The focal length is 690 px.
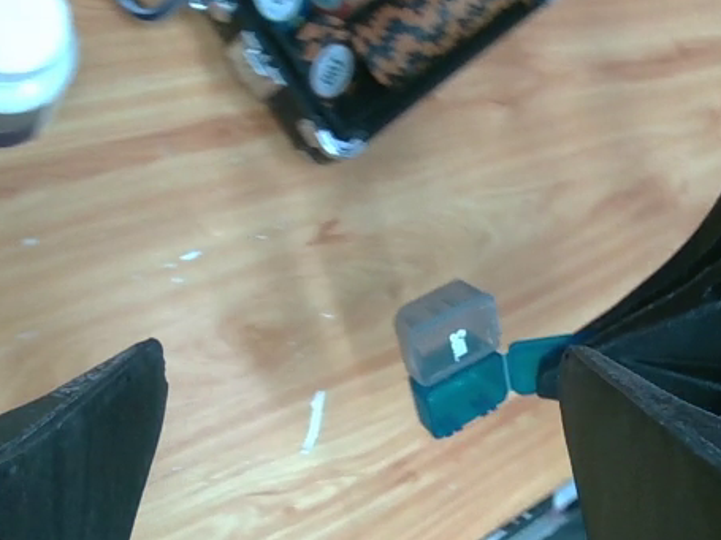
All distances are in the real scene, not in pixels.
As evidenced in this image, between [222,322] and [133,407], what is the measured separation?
0.207 meters

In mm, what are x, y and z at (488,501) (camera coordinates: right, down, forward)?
(78, 140, 412)

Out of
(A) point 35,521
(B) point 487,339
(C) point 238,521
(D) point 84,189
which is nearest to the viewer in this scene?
(A) point 35,521

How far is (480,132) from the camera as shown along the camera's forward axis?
429mm

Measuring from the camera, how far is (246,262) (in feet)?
1.128

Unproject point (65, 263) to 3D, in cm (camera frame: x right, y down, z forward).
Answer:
(-12.9, -0.3, 30.1)

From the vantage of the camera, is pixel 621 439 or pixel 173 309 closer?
pixel 621 439

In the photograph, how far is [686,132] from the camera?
53.9 centimetres

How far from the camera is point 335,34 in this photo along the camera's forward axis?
33.8 centimetres

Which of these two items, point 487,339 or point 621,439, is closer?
point 621,439

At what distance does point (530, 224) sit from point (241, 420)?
0.740 feet

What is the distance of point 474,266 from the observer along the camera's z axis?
418 millimetres

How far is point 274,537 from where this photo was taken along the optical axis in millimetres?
341

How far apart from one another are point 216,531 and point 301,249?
145 millimetres

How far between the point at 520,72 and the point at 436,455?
0.824 ft

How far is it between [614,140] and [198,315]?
329mm

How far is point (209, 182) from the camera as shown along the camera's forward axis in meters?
0.337

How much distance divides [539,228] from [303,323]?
0.597 feet

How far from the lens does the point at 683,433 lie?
96mm

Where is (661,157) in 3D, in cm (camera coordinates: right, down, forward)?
(23.0, -8.6, 51.9)

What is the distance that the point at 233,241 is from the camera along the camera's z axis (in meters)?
0.341

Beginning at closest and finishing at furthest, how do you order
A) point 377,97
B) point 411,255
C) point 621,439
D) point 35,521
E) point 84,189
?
point 35,521 → point 621,439 → point 84,189 → point 377,97 → point 411,255

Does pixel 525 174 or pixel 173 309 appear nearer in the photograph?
pixel 173 309
